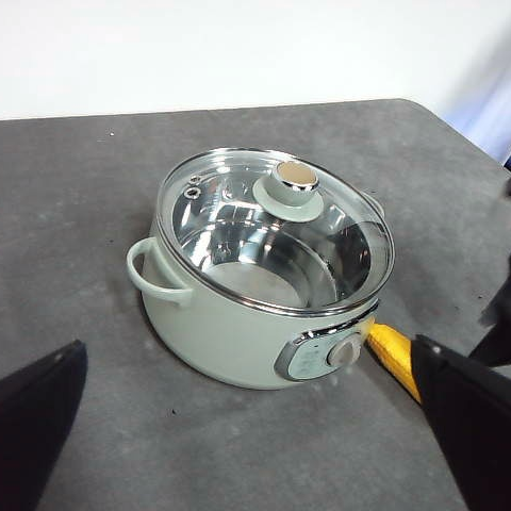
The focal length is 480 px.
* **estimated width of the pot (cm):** 22
